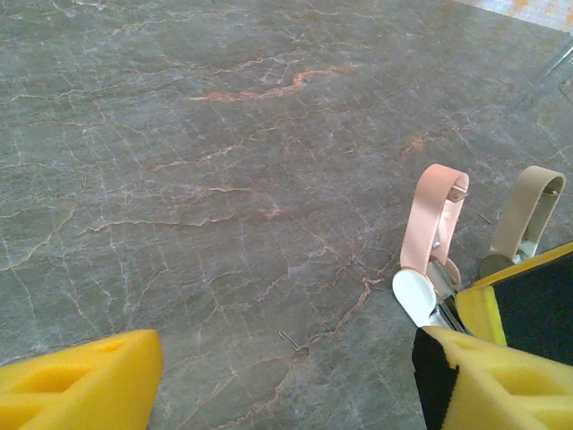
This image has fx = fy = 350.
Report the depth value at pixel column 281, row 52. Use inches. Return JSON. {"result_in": 12.3}
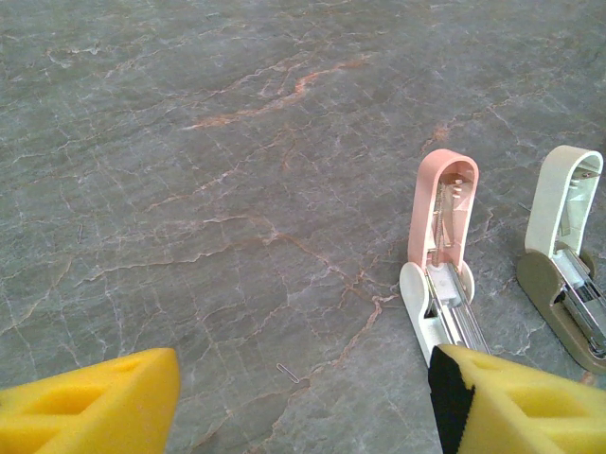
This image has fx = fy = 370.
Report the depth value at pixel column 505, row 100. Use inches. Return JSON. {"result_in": 12.3}
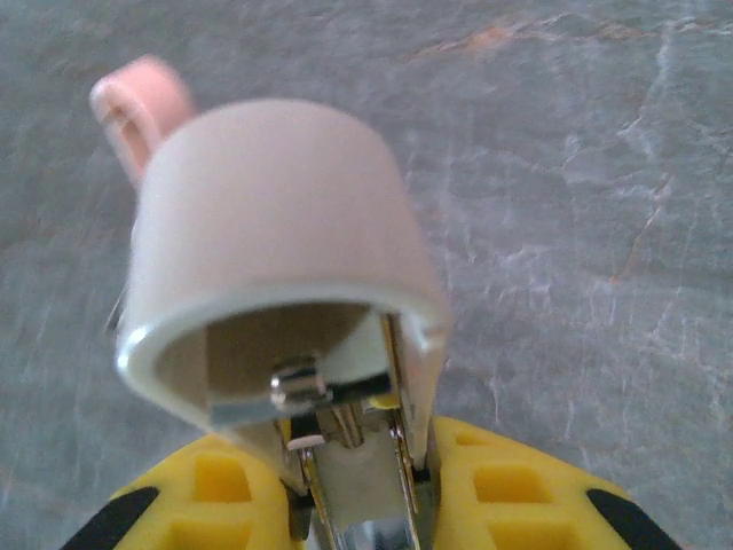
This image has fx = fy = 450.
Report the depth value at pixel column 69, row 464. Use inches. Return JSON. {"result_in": 7.3}
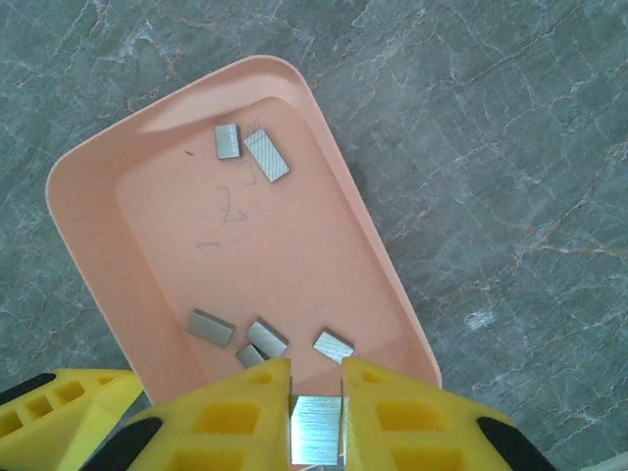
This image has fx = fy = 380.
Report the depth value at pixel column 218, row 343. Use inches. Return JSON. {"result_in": 8.7}
